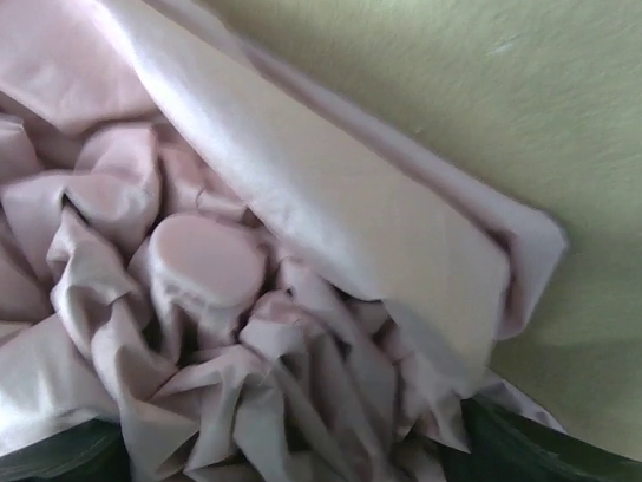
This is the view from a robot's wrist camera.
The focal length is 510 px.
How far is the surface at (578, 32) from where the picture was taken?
Approximately 0.078 m.
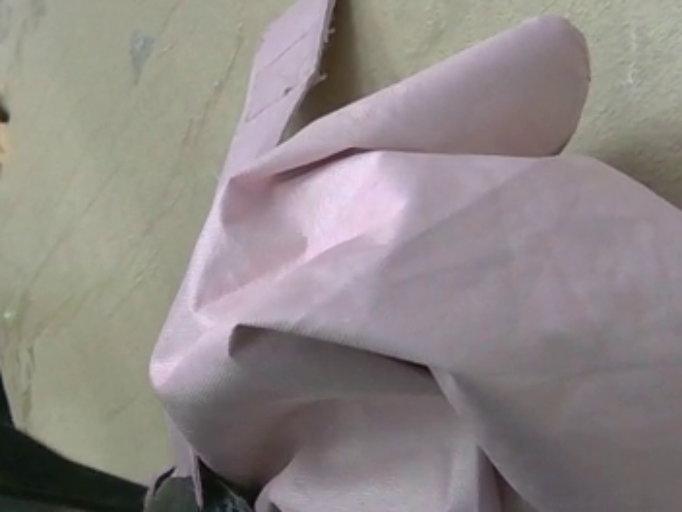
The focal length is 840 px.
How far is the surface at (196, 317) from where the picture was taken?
Approximately 0.110 m.
